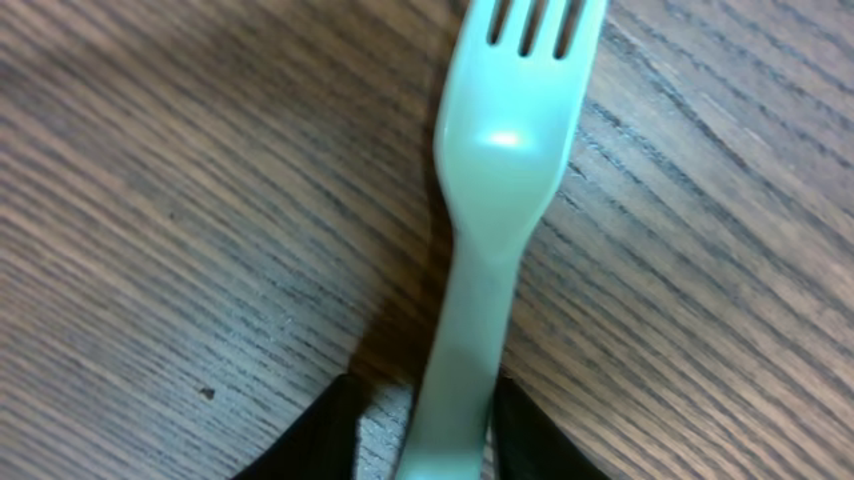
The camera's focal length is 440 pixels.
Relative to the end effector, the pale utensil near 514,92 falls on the right.
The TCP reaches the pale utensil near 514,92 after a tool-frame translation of 0.017 m to the right, 0.062 m up and 0.013 m forward.
